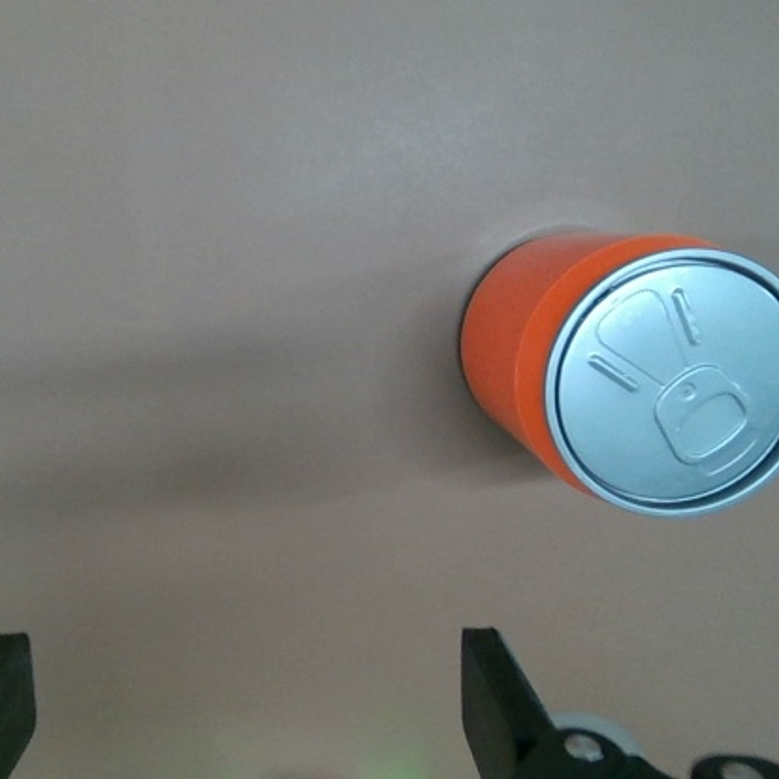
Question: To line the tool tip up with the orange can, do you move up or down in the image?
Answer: Up

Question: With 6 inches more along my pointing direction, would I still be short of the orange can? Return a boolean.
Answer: True

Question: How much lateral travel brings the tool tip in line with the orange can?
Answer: Right: 8.8 inches

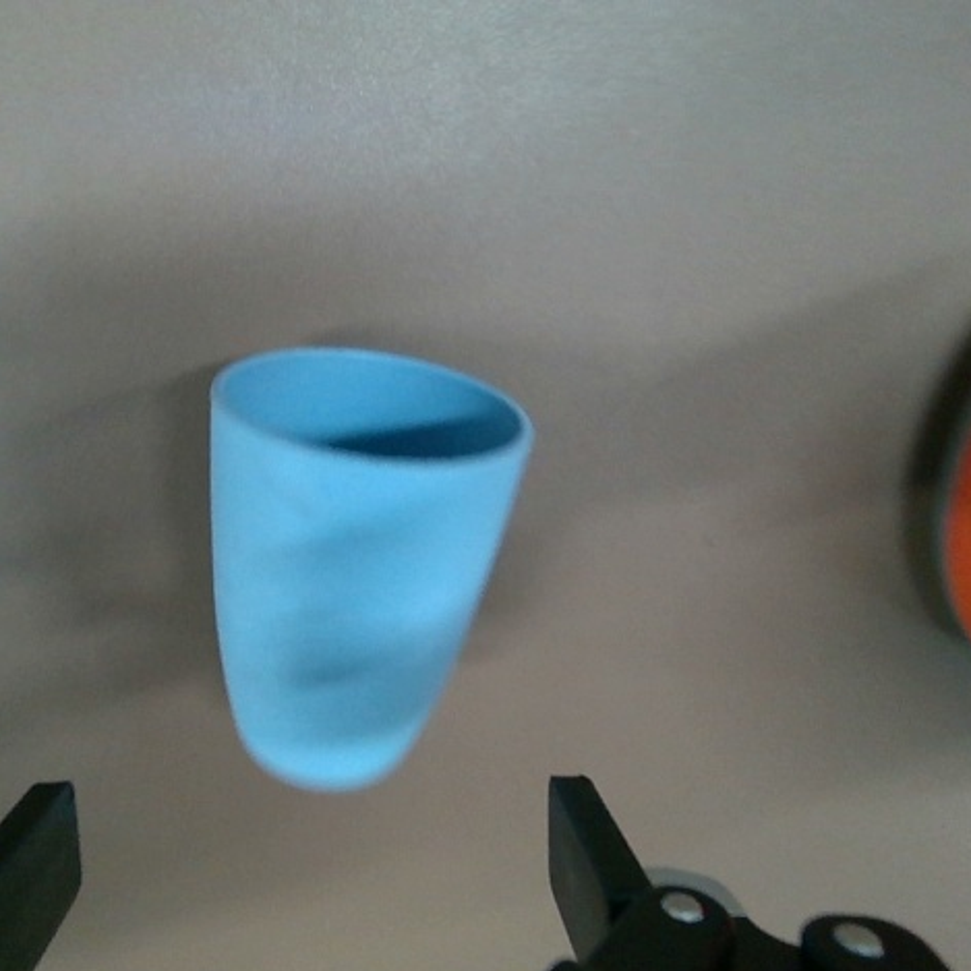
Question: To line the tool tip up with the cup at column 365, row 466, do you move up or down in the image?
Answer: Up

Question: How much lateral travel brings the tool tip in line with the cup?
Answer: Right: 0.4 inches

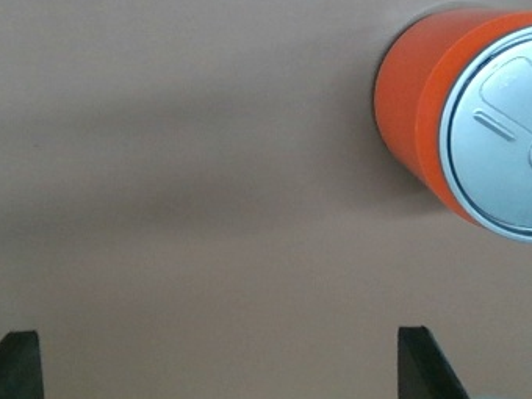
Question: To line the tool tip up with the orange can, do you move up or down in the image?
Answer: Up

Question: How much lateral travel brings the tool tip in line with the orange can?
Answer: Right: 8.1 inches

